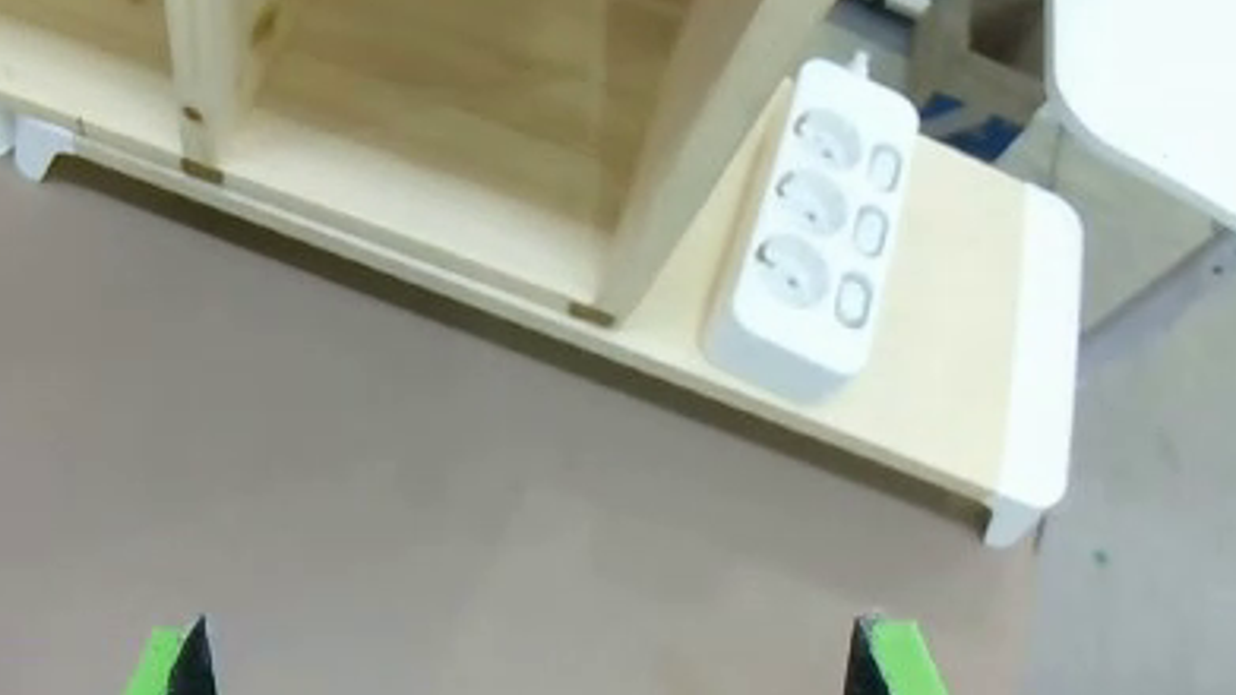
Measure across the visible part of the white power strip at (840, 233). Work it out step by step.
Actual size: about 7.6 cm
Edges: (746, 202), (893, 251)
Apparent size = sqrt((893 - 746)^2 + (251 - 202)^2) = 155 px
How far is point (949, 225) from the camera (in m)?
0.591
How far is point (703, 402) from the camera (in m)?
0.575
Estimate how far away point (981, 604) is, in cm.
55.6
